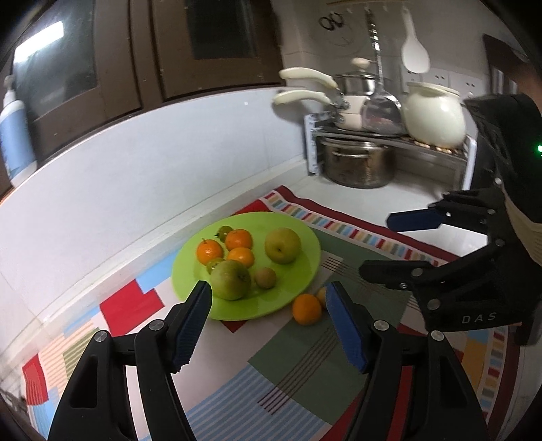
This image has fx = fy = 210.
Operator: Which is more close to camera, the spot at (392, 130) or the spot at (282, 147)?
[1] the spot at (282, 147)
[2] the spot at (392, 130)
Robot: 2
Operator: Which is more close to camera, the spot at (426, 241) or the spot at (186, 349)?
[1] the spot at (186, 349)
[2] the spot at (426, 241)
Robot: 1
Operator: Which is more close to camera, the spot at (399, 153) or the spot at (134, 350)?
[1] the spot at (134, 350)
[2] the spot at (399, 153)
Robot: 1
Operator: Length of the straight line joining the spot at (282, 147) and the spot at (134, 350)?
[1] 49.1 centimeters
[2] 24.4 centimeters
Robot: 1
Operator: If I'm looking through this camera, how far away is the spot at (282, 165)?
[1] 49.6 centimeters
[2] 33.6 centimeters
Robot: 1
Operator: What distance separates the spot at (399, 153) from the spot at (426, 241)?
[1] 19.3 centimeters
[2] 36.7 centimeters
[3] 10.1 centimeters
[4] 5.3 centimeters
Robot: 2
Operator: Kindly provide the distance between the spot at (186, 349) and the spot at (282, 165).
[1] 47.8 centimeters
[2] 30.8 centimeters
[3] 74.3 centimeters
[4] 19.9 centimeters
Robot: 1
